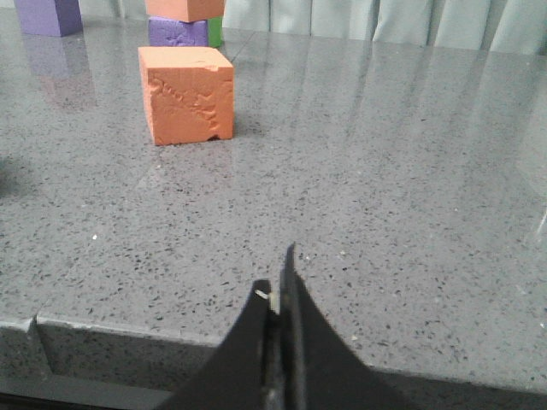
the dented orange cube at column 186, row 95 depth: 12.3 inches.
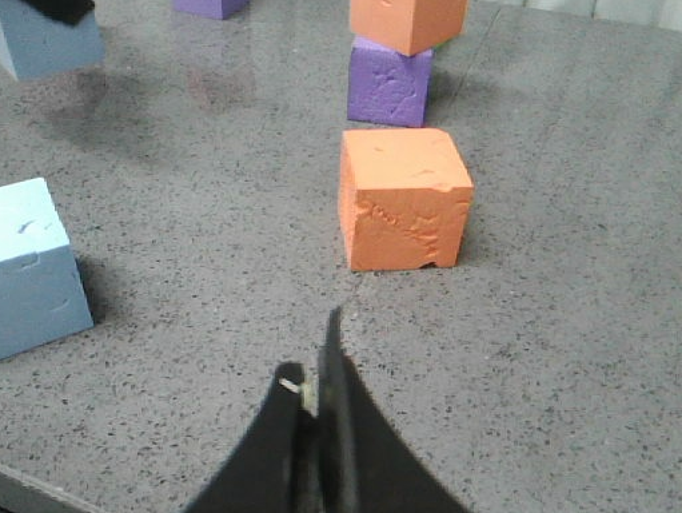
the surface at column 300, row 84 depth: 21.7 inches.
